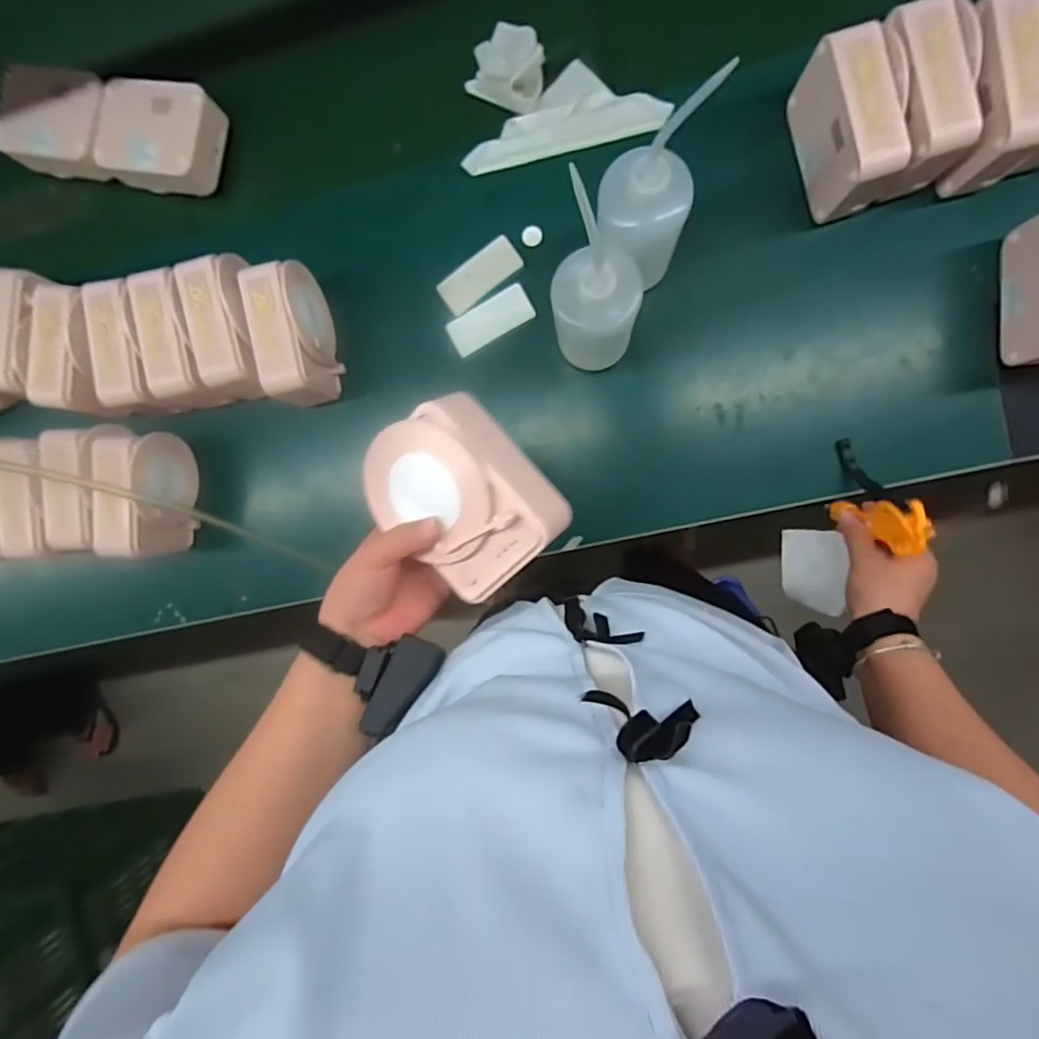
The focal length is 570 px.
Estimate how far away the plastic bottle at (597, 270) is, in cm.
48.9
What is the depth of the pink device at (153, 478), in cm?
62.1
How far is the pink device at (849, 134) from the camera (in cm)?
53.0
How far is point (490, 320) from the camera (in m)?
0.60
